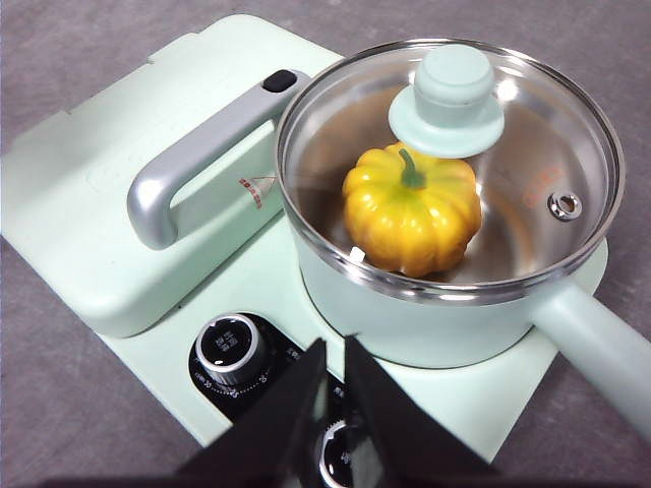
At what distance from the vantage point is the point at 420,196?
0.250m

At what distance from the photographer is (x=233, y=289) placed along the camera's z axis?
282 mm

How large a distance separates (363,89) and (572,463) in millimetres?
249

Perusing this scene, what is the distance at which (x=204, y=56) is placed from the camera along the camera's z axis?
36.7cm

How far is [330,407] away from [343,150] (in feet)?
0.471

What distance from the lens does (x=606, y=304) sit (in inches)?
12.68

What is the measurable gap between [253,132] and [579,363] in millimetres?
223

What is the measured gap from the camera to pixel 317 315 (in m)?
0.270

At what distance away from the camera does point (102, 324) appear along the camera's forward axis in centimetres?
25.5

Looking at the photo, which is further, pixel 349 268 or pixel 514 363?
pixel 514 363

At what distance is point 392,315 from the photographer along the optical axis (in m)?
0.202

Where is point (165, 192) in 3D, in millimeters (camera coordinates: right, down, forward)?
(-89, -26, 242)

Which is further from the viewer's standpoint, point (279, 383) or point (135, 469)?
point (135, 469)

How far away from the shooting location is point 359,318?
8.91 inches

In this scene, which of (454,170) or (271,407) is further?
(454,170)

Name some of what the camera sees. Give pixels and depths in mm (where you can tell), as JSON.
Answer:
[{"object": "yellow-orange pumpkin", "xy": [413, 208], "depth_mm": 248}, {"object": "glass lid", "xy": [454, 102]}]

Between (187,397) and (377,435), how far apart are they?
0.649 feet

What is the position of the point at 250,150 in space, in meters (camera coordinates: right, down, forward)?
(-0.053, -0.059, 0.294)
